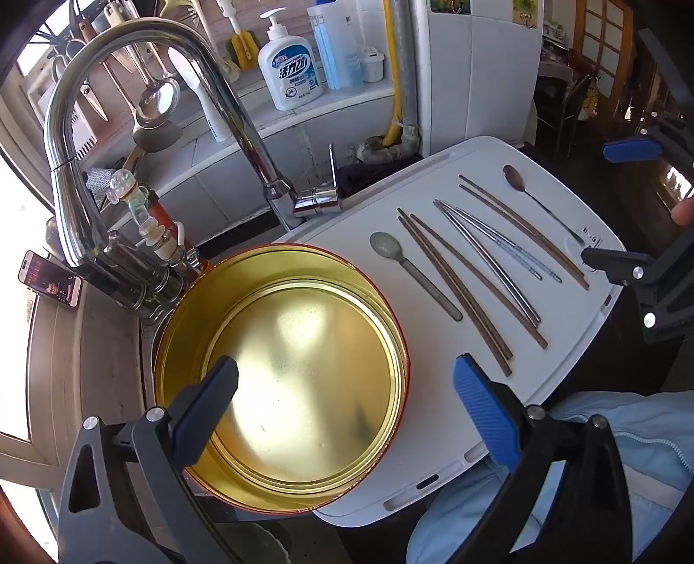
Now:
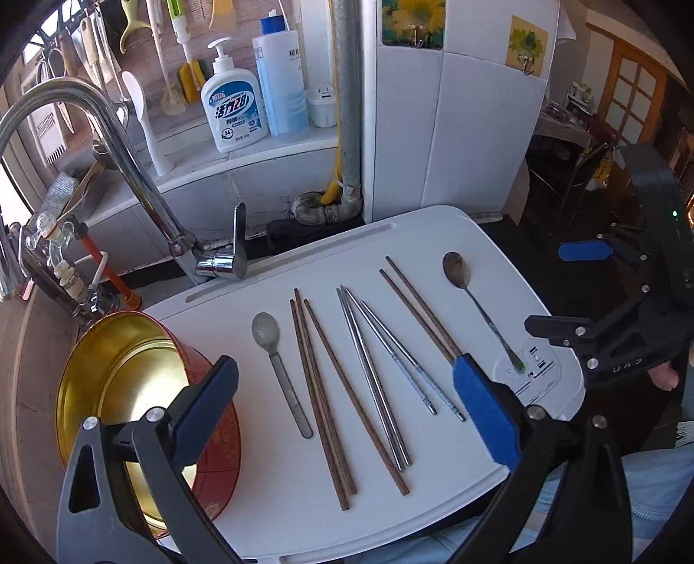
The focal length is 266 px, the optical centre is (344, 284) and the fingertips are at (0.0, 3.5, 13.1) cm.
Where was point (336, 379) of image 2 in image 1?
[462, 267]
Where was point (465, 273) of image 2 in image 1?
[522, 180]
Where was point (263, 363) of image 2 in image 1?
[397, 270]
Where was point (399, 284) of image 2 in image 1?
[478, 193]
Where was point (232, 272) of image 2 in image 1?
[336, 204]
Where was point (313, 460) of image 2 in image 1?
[469, 338]
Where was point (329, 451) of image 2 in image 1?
[481, 325]
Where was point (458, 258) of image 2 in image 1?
[513, 169]
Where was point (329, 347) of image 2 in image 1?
[447, 245]
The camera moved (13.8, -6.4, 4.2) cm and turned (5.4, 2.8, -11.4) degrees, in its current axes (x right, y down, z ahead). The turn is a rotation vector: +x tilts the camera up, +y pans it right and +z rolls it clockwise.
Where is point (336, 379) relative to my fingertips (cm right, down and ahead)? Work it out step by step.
Match in image 1: (462, 267)
Lens distortion: too large to triangulate
Estimated depth ≈ 26.8 cm
Right of the camera ≈ -0.8 cm
Down from the camera ≈ 10.0 cm
Offset = (right, down, depth) − fingertips = (-0.8, 10.0, 26.8) − (0.0, 3.5, 13.1) = (-0.8, 6.5, 13.7) cm
Would closing now pinch that exact spot? no
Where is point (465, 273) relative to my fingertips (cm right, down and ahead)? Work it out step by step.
Match in image 1: (522, 180)
Lens distortion: too large to triangulate
Estimated depth ≈ 32.3 cm
Right of the camera ≈ 15.9 cm
Down from the camera ≈ -1.4 cm
Offset = (right, down, depth) − fingertips = (15.9, -1.4, 32.3) − (0.0, 3.5, 13.1) = (15.9, -4.9, 19.2) cm
Would closing now pinch that exact spot? no
